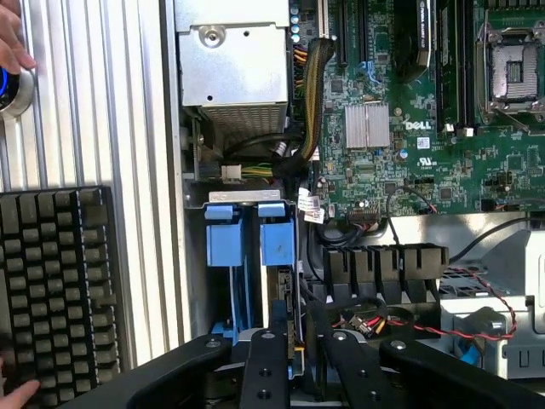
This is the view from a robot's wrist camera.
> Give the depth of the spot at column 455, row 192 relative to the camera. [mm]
350 millimetres.
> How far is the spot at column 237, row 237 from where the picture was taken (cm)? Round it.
21 centimetres.
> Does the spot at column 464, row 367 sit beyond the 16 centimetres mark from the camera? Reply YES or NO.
NO.
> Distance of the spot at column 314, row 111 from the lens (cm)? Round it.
27 centimetres.
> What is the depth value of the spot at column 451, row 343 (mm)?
274 millimetres.
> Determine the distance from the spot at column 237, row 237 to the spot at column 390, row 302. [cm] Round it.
15 centimetres.
